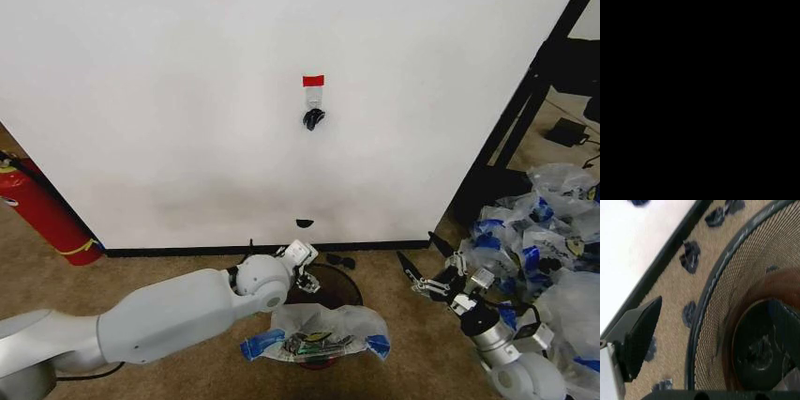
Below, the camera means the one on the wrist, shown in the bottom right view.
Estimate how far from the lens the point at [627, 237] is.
Approximately 29.4 centimetres.
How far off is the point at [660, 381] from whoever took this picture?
Approximately 38.2 centimetres.
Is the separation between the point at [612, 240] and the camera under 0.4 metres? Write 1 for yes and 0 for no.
1
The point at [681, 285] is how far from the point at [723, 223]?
Approximately 18.7 centimetres.
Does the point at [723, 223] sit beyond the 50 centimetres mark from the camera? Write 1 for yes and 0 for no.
0
